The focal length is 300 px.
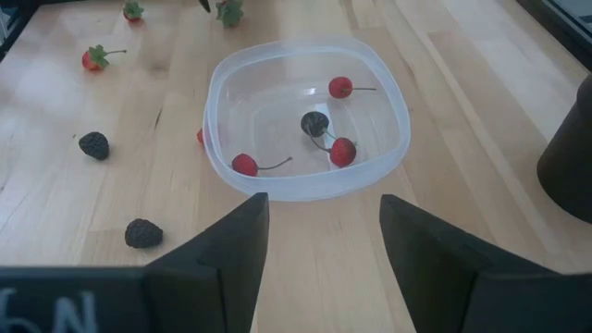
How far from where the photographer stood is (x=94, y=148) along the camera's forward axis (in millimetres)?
287

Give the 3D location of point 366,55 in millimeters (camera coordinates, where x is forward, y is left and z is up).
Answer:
(296, -69, 109)

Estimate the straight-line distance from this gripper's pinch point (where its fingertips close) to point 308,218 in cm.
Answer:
14.3

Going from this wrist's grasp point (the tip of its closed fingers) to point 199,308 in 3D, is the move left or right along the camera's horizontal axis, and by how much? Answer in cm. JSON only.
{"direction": "left", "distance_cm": 2.6}

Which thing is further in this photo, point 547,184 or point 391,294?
point 547,184

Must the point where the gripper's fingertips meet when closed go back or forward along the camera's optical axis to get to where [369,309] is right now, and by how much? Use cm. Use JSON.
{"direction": "forward", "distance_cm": 9.7}

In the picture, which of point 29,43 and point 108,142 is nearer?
point 108,142

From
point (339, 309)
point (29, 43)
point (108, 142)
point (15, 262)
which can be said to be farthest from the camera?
point (29, 43)

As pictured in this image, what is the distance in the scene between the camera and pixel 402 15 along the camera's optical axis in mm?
408

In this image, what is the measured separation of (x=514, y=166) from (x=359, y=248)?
163 mm

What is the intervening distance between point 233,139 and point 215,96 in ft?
0.148

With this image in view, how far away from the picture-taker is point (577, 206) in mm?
230

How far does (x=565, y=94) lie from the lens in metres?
0.310

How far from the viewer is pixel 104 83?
36.4 cm

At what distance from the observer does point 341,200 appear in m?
0.257

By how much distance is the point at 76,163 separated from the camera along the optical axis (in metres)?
0.296

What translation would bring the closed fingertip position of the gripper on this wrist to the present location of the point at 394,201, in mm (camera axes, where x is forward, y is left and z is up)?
(-10, -22, 7)

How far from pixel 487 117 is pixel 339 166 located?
163 mm

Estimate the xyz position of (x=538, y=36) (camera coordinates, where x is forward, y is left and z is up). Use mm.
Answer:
(366, -298, 159)

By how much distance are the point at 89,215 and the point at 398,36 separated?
393 millimetres

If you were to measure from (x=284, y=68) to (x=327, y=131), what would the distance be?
0.276ft

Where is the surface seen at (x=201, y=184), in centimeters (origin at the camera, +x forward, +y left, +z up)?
(27.5, 8.7, -1.7)

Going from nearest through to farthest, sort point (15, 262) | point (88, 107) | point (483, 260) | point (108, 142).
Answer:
point (483, 260), point (15, 262), point (108, 142), point (88, 107)

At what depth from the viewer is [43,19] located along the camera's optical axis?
1.514ft

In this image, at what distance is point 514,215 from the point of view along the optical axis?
24.0cm

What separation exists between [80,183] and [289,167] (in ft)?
0.652
